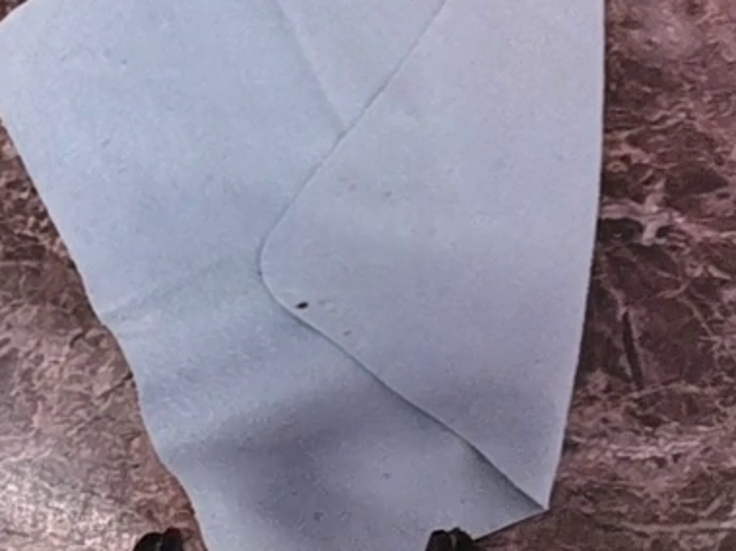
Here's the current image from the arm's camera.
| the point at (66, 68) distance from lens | 107 millimeters |
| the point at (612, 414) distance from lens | 127 millimeters |
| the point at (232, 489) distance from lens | 115 millimeters |
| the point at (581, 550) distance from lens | 128 millimeters |
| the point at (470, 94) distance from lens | 116 millimeters |
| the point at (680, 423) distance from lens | 130 millimeters |
